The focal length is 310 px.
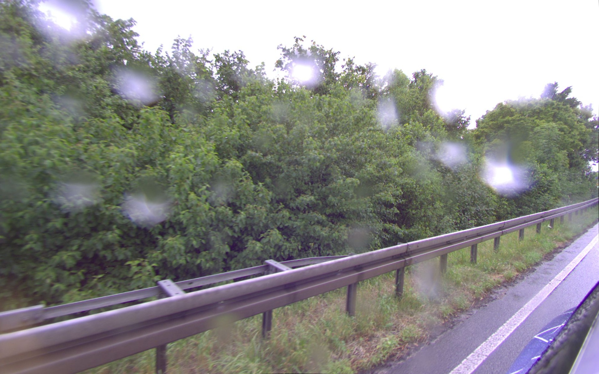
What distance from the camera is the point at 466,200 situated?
9.51 m

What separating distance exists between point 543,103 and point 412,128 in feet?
69.3

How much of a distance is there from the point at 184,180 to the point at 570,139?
94.7 ft

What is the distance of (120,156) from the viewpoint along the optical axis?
341 cm

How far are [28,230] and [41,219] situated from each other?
23 cm

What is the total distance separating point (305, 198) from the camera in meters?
4.32

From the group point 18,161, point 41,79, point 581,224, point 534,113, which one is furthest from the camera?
point 534,113

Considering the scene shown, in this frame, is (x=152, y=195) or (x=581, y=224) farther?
(x=581, y=224)

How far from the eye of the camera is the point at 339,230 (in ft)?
22.3

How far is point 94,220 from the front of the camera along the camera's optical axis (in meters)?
3.38

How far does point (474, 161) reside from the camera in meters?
13.3

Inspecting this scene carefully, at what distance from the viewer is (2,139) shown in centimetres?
328

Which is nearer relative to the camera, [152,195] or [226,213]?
[152,195]

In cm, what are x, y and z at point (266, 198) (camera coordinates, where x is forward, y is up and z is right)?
(427, -21, -40)

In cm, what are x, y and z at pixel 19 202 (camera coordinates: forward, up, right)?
(289, -17, -257)

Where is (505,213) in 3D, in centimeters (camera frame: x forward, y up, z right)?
(1210, -114, 822)

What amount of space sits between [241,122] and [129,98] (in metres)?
2.10

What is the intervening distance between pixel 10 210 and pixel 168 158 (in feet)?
6.06

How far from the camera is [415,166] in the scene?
7680mm

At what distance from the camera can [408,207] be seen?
923 centimetres

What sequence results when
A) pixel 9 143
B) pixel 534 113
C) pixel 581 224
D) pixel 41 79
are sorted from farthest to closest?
pixel 534 113 → pixel 581 224 → pixel 41 79 → pixel 9 143

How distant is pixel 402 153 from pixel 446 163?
445 centimetres

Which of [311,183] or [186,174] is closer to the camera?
[186,174]
